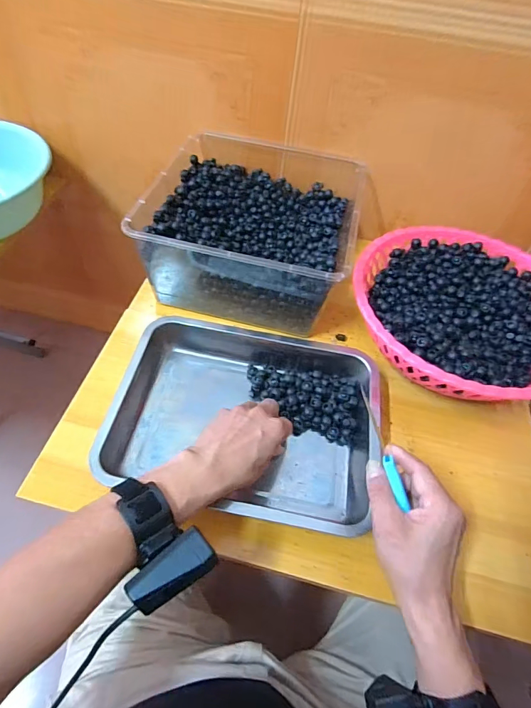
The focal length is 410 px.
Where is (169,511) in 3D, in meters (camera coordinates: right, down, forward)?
(-0.081, 0.133, 0.342)

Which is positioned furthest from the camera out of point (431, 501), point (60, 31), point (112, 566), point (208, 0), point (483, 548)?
point (60, 31)

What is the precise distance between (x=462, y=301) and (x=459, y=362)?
118 mm

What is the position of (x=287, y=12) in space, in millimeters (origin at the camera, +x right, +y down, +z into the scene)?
(29, -455, 556)

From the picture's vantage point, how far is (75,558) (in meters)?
0.298

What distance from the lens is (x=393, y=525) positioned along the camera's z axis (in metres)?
0.358

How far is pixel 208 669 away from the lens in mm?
419

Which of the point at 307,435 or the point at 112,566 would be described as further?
the point at 307,435

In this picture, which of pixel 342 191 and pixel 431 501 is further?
pixel 342 191

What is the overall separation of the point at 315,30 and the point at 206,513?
0.641 metres

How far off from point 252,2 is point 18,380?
3.521 ft

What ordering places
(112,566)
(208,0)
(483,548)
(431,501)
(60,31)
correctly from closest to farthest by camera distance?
(112,566) → (431,501) → (483,548) → (208,0) → (60,31)

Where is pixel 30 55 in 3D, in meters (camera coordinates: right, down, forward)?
(-0.395, -0.500, 0.679)

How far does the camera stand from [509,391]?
480 millimetres

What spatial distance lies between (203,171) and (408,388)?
47.8cm

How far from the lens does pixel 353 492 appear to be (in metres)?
0.479

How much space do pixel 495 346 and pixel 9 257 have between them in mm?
1089

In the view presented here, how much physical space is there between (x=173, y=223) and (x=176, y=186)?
0.266ft

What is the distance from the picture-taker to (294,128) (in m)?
0.661

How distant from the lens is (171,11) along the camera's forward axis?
23.26 inches

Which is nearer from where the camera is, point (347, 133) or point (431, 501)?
point (431, 501)

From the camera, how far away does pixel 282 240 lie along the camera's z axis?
0.683 meters

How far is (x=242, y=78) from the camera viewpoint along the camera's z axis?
24.82 inches
